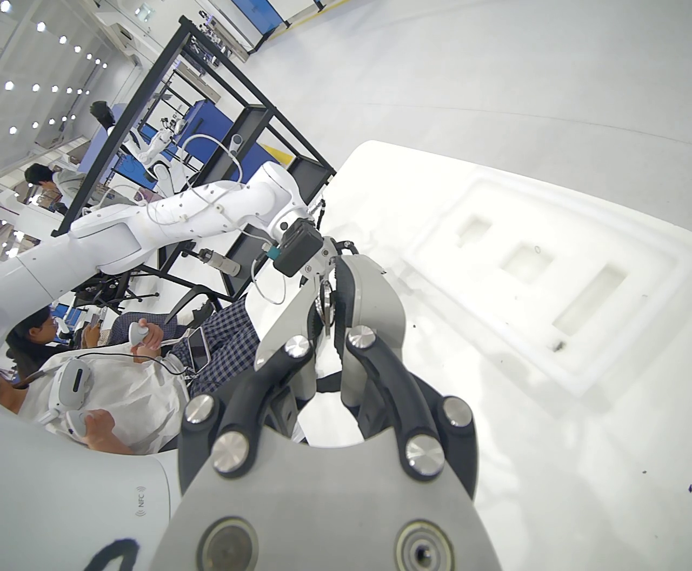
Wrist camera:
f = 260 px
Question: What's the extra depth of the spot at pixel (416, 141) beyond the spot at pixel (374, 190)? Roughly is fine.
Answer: 3 feet

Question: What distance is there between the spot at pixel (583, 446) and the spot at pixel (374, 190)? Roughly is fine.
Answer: 2 feet

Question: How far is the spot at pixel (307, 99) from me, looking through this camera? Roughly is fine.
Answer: 9 feet

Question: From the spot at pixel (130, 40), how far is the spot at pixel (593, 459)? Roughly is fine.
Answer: 23 feet

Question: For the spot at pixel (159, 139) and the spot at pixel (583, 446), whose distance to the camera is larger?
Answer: the spot at pixel (159, 139)

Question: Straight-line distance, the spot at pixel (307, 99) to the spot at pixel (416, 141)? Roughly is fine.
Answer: 6 feet

